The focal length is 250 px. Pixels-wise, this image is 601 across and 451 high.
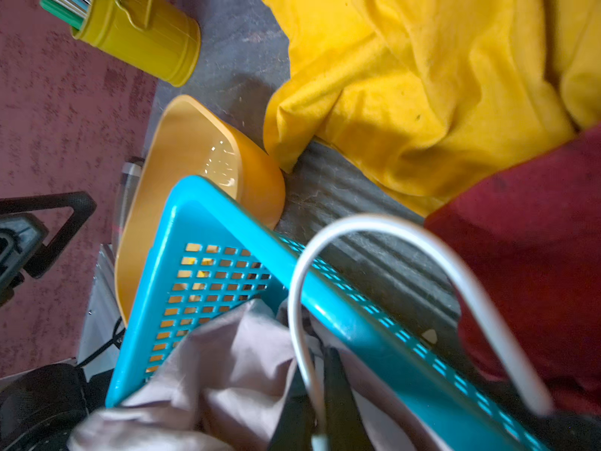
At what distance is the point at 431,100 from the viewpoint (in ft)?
0.468

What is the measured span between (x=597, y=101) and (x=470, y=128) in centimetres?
5.2

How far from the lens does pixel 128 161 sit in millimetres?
411

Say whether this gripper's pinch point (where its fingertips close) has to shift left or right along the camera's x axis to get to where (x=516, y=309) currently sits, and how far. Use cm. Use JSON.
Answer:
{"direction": "right", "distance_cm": 8.1}

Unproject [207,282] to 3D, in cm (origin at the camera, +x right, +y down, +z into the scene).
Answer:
(-7.2, 4.1, 20.3)

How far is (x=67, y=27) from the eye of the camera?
407 mm

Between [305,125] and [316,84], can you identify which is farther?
[305,125]

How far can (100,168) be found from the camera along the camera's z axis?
0.512 meters

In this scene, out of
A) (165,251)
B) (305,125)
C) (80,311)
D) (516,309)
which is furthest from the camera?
(80,311)

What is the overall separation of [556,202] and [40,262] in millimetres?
334

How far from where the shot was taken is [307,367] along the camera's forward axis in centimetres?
8.3

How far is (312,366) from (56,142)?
0.584 metres

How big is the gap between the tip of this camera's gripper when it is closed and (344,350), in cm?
5.8

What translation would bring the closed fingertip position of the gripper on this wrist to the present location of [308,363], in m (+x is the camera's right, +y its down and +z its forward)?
(-0.004, -0.006, -0.012)

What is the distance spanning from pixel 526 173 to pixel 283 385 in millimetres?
152

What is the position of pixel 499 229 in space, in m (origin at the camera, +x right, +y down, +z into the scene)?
(0.083, 0.002, 0.100)

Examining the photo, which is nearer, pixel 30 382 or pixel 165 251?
pixel 165 251

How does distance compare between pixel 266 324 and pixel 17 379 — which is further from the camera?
pixel 17 379

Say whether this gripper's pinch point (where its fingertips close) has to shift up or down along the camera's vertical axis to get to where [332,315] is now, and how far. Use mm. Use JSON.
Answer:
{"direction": "up", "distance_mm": 19}

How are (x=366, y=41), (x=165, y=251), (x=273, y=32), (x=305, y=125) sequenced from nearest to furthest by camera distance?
(x=366, y=41) < (x=165, y=251) < (x=305, y=125) < (x=273, y=32)

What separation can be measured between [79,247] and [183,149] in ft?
1.373

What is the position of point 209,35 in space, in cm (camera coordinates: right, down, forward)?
(-12.1, -24.0, 34.6)

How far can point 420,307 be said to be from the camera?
16.7 centimetres

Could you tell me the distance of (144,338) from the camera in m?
0.197

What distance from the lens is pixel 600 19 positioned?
84 mm

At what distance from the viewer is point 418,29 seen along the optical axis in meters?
0.127

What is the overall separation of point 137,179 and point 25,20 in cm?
24.7
